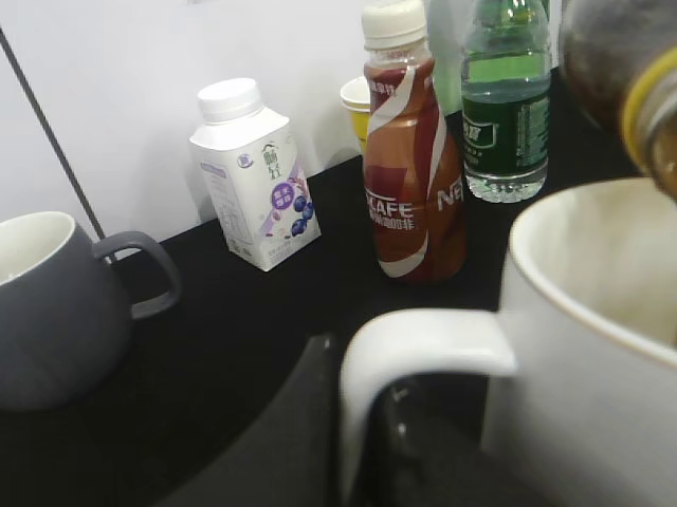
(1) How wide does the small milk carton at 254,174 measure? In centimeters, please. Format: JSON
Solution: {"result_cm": 6.7}
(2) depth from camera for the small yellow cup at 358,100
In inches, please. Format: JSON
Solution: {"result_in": 15.3}
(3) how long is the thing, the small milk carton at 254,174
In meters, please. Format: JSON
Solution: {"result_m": 0.124}
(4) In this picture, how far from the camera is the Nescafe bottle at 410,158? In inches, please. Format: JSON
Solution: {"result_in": 11.0}
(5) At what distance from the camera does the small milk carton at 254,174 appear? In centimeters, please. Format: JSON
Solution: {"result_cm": 33.1}
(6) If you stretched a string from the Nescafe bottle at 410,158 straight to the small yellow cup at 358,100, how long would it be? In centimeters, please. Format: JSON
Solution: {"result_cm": 12.8}
